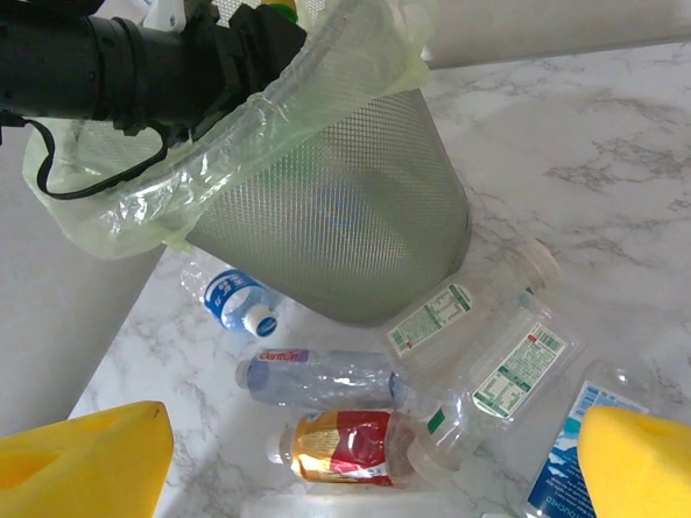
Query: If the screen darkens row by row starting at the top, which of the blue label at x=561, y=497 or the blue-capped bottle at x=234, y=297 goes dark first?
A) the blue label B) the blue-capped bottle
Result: B
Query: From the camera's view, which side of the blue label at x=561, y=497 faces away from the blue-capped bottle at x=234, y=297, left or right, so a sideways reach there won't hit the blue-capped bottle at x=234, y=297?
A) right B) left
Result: A
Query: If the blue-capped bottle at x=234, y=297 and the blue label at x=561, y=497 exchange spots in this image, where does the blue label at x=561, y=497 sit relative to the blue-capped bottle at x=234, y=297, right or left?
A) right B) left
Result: B
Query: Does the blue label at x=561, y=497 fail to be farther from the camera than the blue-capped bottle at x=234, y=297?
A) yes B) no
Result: A
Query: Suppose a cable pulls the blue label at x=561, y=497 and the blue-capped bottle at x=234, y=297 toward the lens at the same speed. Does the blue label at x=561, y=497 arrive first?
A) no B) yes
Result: B
